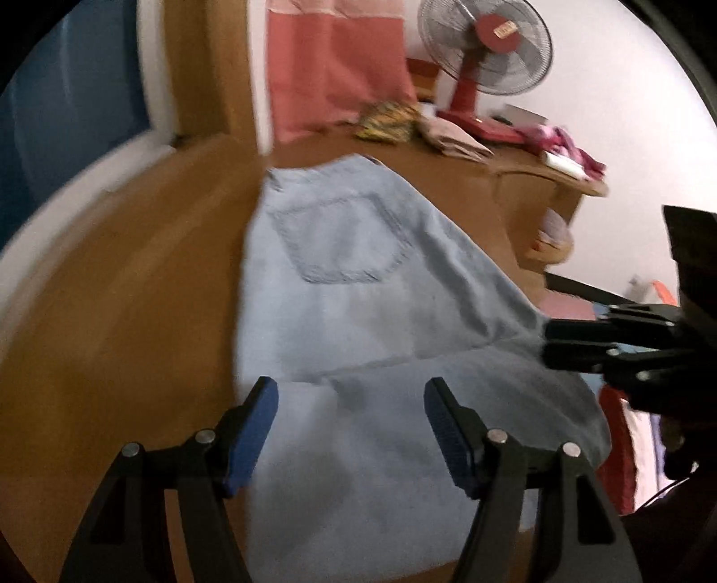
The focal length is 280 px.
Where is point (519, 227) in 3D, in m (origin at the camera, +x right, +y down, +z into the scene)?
(0.535, -0.246, 0.739)

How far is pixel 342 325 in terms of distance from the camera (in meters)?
0.195

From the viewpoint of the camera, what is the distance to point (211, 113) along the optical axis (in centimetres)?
30.7

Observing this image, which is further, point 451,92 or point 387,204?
point 451,92

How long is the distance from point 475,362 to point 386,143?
1.831 feet

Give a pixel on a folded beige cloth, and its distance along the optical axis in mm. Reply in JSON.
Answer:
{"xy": [453, 135], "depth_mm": 514}

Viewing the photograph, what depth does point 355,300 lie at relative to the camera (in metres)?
0.210

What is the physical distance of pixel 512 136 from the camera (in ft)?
2.071

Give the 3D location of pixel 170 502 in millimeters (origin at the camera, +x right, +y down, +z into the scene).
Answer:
(-125, 136, 120)

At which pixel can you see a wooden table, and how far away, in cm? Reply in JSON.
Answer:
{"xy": [135, 292], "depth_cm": 24.9}

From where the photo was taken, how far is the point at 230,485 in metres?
0.061

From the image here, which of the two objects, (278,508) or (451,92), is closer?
(278,508)

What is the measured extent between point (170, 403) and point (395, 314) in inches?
7.68

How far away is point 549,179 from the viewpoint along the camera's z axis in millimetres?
599

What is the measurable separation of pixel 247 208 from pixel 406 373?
0.316 metres

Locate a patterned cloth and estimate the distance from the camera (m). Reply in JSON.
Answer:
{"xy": [388, 121], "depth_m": 0.557}

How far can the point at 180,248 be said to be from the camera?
0.298m

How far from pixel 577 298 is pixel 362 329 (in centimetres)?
147.7

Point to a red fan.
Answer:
[484,54]

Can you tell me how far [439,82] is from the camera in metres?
0.700

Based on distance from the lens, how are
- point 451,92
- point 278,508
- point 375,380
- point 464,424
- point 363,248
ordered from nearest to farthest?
point 464,424, point 278,508, point 375,380, point 363,248, point 451,92
